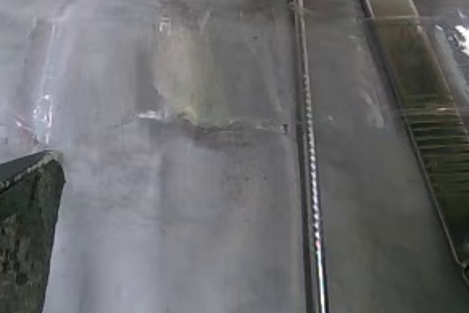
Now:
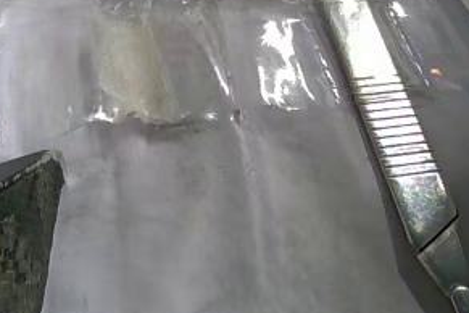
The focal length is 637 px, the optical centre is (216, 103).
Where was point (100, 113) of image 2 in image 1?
[151, 111]
